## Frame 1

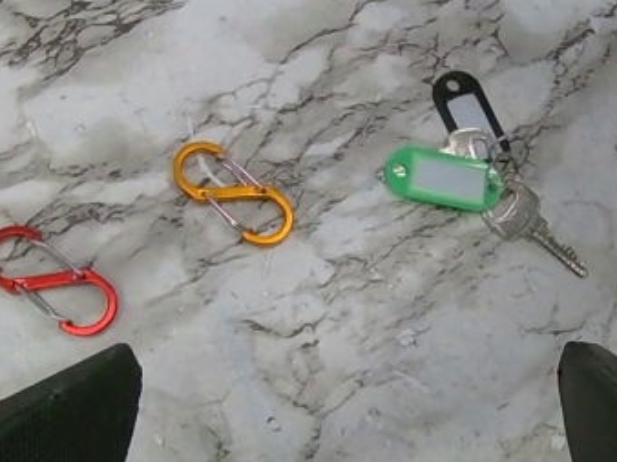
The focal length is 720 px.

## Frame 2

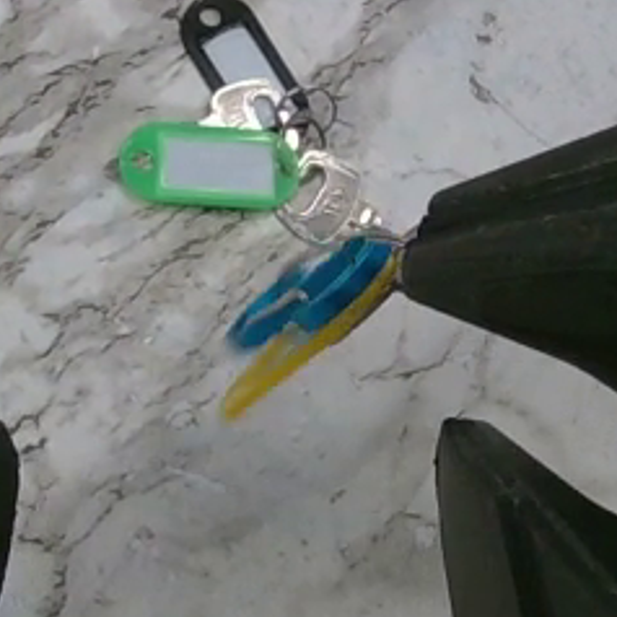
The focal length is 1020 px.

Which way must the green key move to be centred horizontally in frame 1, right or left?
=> Left
